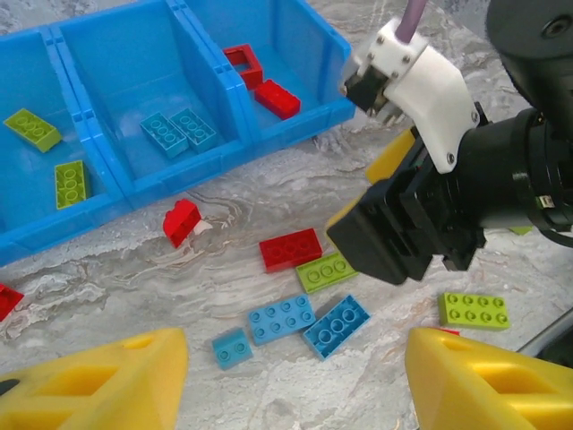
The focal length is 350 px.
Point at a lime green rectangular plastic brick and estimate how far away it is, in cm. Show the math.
Pixel: (470, 311)
Edges: (439, 308), (507, 314)
Apparent span = sqrt((507 - 439)^2 + (314 - 308)^2) = 68 px
Physical span ≈ 6.7 cm
Depth = focal length * physical span / apparent span = 350 * 6.7 / 68 = 34.5 cm
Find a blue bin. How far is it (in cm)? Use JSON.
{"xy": [34, 84], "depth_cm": 45.0}
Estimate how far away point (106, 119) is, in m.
0.43
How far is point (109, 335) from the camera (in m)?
0.35
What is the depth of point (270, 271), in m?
0.38
